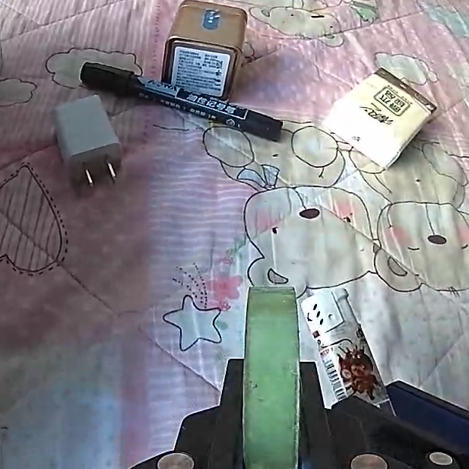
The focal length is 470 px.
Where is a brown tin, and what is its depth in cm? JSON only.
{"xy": [204, 58], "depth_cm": 26.5}
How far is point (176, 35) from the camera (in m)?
0.254
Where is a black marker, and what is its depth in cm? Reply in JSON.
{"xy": [187, 101], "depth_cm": 27.5}
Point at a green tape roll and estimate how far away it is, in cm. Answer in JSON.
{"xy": [270, 385], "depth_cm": 9.3}
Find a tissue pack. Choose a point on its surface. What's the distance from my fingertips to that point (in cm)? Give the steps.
Where the fingertips would meet: at (268, 374), depth ≈ 13.1 cm
Tissue pack: at (382, 115), depth ≈ 29.7 cm
Ahead = object depth − fingertip depth = 29.7 − 13.1 = 16.6 cm
Right of the fingertips ≈ 7.6 cm
Down from the fingertips ≈ -12.7 cm
Distance = √(ahead² + right² + down²) = √(16.6² + 7.6² + (-12.7)²) = 22.2 cm
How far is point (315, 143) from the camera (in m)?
0.302
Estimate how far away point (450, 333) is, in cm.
25.2
